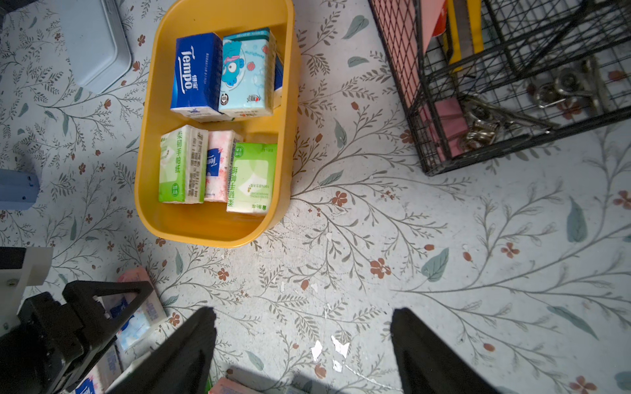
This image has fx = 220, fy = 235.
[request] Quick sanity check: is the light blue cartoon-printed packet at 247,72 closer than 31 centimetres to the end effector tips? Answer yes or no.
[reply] Yes.
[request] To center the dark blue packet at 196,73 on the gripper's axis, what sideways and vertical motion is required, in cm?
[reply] The alignment correction needed for the dark blue packet at 196,73 in gripper coordinates is 11.6 centimetres left and 8.9 centimetres up.
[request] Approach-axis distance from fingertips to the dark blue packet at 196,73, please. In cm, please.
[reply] Roughly 19.5 centimetres.
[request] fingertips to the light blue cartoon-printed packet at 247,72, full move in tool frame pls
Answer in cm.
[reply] The gripper should go 5.9 centimetres left, 9.0 centimetres up and 17.9 centimetres forward.
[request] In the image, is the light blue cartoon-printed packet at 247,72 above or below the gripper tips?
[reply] In the image, the light blue cartoon-printed packet at 247,72 is above the gripper tips.
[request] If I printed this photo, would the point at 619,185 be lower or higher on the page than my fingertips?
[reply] The point at 619,185 is higher in the photo.
